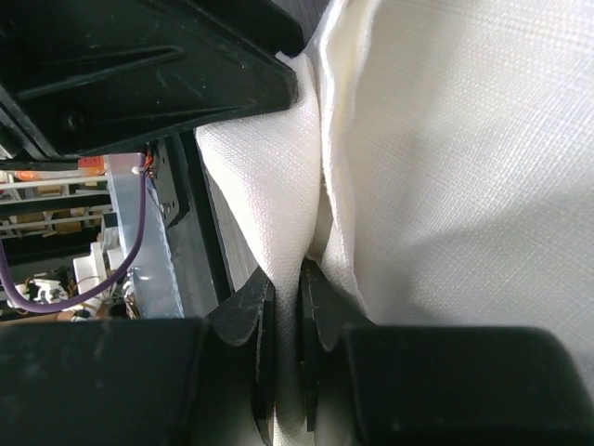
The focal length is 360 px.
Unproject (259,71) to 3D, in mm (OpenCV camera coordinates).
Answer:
(-12, -46, 110)

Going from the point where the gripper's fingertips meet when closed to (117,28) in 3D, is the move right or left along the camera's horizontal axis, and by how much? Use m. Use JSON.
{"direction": "left", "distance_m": 0.048}

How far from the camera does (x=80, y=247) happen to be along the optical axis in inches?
109.17

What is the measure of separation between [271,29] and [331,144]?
5.0cm

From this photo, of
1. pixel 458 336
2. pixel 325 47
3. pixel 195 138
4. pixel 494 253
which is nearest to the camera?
pixel 458 336

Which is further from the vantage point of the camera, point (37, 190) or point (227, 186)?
point (37, 190)

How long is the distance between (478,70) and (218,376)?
3.36 inches

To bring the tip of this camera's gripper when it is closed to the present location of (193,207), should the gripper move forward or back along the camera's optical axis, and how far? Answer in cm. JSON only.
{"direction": "forward", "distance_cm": 14.1}

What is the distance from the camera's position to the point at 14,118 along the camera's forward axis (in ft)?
0.358

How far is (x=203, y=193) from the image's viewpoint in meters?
0.289

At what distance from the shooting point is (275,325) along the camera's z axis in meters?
0.105

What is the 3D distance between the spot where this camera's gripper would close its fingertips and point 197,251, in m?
0.172

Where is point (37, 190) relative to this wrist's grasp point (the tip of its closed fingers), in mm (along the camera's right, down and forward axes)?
(-1768, -239, 2291)

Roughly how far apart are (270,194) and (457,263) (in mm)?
58

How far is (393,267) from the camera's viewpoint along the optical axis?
11.8cm

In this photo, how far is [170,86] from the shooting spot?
0.373 ft

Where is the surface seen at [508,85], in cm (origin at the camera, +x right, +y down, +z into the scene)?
(4.6, -3.0, 7.9)

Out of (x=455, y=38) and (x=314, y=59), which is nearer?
(x=455, y=38)

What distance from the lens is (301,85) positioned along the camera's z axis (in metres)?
0.121

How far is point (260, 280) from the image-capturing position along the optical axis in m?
0.112

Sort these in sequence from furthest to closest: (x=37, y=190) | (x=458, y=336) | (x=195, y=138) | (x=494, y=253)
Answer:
(x=37, y=190), (x=195, y=138), (x=494, y=253), (x=458, y=336)

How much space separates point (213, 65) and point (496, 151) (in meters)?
0.081

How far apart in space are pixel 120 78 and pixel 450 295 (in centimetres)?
11.7

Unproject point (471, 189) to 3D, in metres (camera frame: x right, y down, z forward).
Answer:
(0.043, -0.008, 0.090)

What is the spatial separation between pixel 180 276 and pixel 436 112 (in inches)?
12.09

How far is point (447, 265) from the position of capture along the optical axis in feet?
0.327

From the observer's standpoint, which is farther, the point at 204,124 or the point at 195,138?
the point at 195,138
